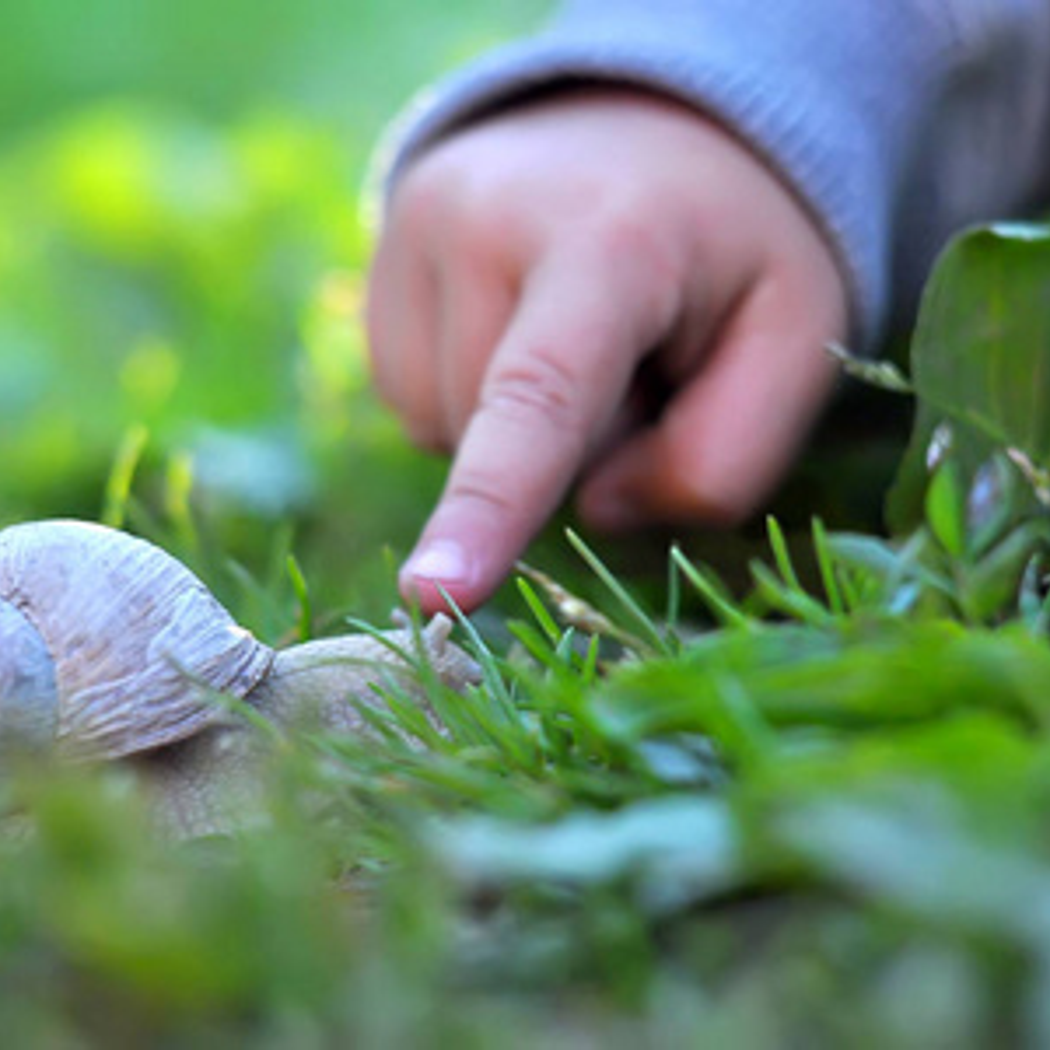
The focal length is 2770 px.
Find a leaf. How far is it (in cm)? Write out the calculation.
Position in the image: (999, 358)
Edge pixels: (911, 526), (1023, 229)
Apparent size = √((1023 - 911)² + (526 - 229)²) = 317 px
True size ≈ 3.6 cm
Depth = focal length × true size / apparent size = 2770 × 3.6 / 317 = 31.5 cm
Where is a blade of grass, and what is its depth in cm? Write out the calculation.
Position in the image: (628, 603)
Edge pixels: (568, 530), (663, 652)
Apparent size = √((663 - 568)² + (652 - 530)²) = 155 px
True size ≈ 1.6 cm
Depth = focal length × true size / apparent size = 2770 × 1.6 / 155 = 28.6 cm
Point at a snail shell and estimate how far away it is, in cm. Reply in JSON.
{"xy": [54, 656], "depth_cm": 28.6}
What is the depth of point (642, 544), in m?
0.378
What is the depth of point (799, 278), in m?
0.365
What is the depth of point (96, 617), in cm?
28.6
